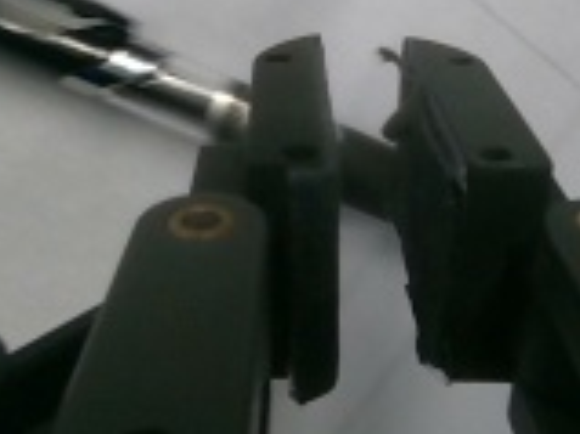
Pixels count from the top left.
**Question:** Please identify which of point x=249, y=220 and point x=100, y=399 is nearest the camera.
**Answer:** point x=100, y=399

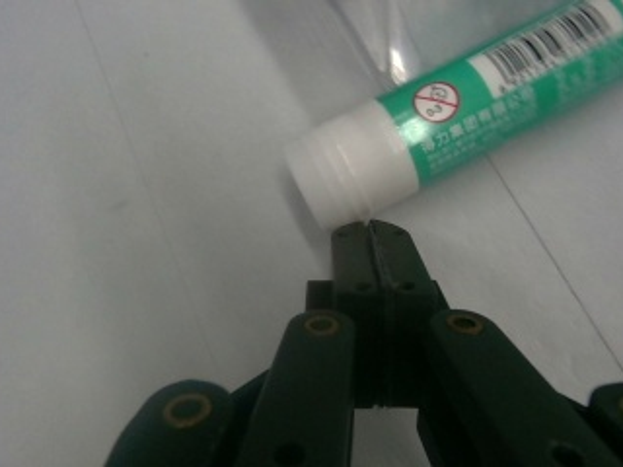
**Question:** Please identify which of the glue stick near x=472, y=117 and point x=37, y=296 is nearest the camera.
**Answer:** glue stick near x=472, y=117

